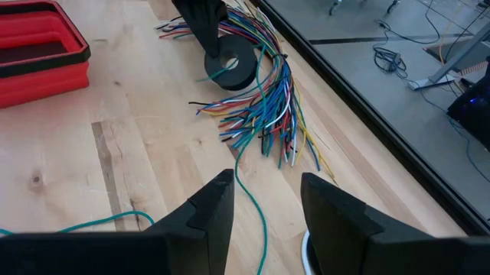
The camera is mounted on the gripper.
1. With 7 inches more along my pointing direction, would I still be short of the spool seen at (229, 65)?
yep
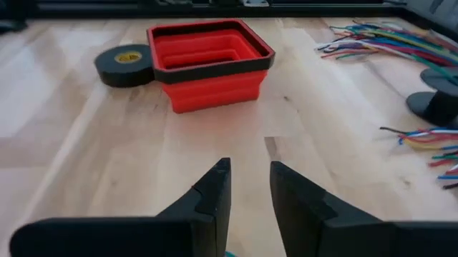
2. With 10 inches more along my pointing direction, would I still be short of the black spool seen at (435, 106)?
nope
